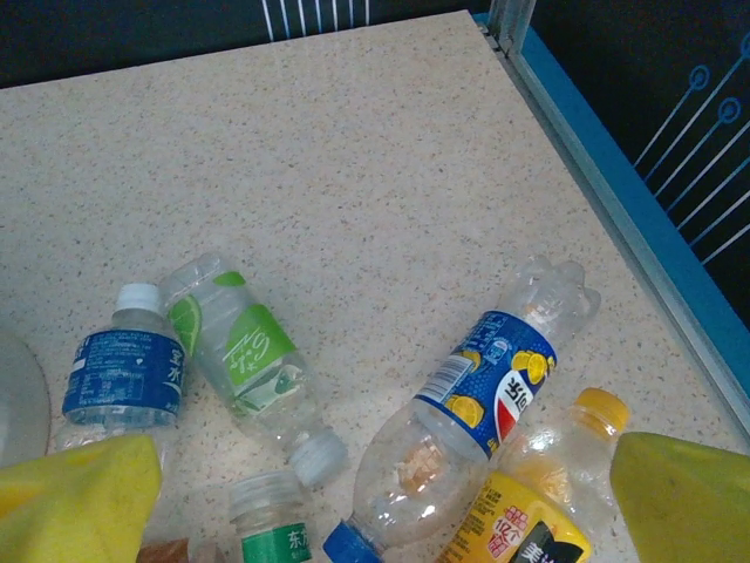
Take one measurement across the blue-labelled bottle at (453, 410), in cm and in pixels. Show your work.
Physical size ≈ 5.3 cm
Edge pixels: (425, 386), (497, 449)
Size in the image = √((497 - 425)² + (449 - 386)²) = 96 px
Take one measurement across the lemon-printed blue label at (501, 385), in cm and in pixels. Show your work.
Physical size ≈ 5.3 cm
Edge pixels: (456, 347), (527, 406)
Size in the image = √((527 - 456)² + (406 - 347)²) = 92 px
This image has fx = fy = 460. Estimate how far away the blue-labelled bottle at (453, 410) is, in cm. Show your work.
Distance = focal length × physical size / size in the image = 460 × 5.3 / 96 = 25.4 cm
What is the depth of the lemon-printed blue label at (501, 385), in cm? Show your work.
Distance = focal length × physical size / size in the image = 460 × 5.3 / 92 = 26.5 cm
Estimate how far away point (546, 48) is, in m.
0.511
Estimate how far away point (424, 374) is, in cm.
32.5
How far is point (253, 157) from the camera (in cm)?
42.1
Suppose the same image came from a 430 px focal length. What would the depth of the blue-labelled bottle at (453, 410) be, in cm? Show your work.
Distance = focal length × physical size / size in the image = 430 × 5.3 / 96 = 23.7 cm
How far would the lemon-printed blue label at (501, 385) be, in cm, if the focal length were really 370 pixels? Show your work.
Distance = focal length × physical size / size in the image = 370 × 5.3 / 92 = 21.3 cm
